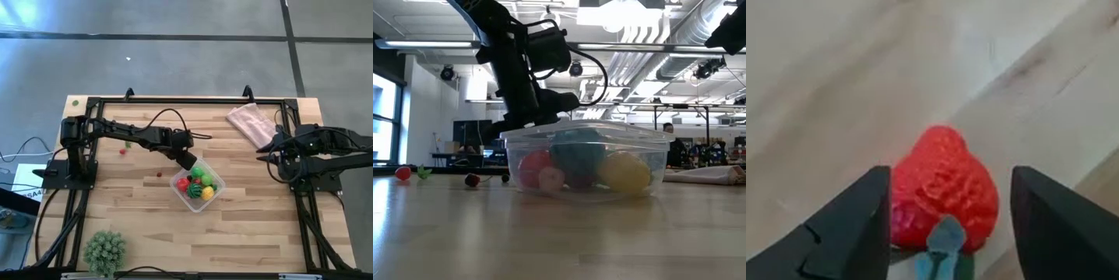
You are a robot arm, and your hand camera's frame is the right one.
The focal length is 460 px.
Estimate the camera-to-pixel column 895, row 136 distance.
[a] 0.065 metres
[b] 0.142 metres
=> b
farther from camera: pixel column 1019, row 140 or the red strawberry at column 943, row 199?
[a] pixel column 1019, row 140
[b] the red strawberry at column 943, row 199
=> a
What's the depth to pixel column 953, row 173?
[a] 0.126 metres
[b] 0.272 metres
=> a
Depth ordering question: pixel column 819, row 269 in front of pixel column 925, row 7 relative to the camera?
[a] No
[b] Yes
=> b
